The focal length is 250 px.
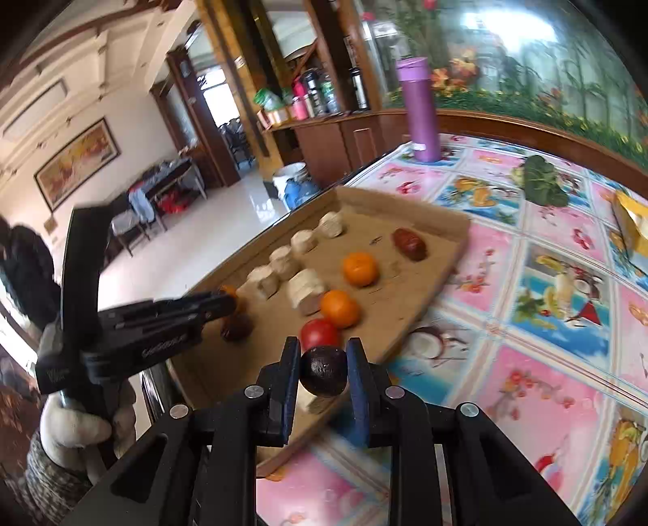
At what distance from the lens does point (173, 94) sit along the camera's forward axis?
2876 mm

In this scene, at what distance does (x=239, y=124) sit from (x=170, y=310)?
183.13 inches

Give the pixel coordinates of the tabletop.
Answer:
(547, 384)

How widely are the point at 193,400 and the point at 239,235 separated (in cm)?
208.0

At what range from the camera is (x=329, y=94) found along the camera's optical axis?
4.425ft

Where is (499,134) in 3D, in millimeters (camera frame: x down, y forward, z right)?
(-694, 805, 855)

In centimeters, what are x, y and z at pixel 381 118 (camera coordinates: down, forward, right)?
(-94.3, 120.8, 35.7)

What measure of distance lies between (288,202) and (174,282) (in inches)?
46.19

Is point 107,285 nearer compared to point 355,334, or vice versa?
point 355,334

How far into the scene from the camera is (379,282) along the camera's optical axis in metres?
0.234

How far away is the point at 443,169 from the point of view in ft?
1.279

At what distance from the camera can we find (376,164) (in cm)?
44.6

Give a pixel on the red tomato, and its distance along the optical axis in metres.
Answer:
(320, 334), 0.180 metres

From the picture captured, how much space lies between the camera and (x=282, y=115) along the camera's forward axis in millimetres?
1608

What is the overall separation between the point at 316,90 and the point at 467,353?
1879mm

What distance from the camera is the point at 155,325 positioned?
12.6 centimetres

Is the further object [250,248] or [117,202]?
[117,202]

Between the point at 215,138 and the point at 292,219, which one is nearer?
the point at 292,219

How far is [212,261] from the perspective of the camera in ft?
6.258

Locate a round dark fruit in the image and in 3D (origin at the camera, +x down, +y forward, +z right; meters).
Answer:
[323,371], at (0.044, 0.113, 0.001)
